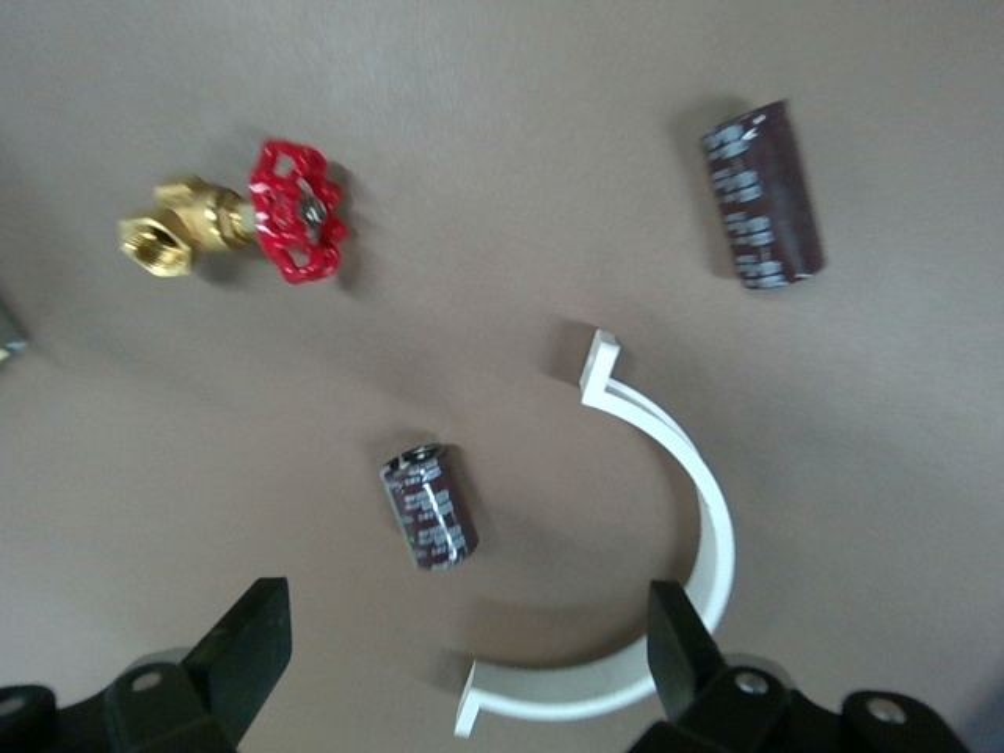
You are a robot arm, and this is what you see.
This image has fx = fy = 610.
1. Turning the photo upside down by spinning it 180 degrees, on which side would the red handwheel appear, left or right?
right
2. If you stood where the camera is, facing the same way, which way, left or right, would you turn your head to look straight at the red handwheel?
left
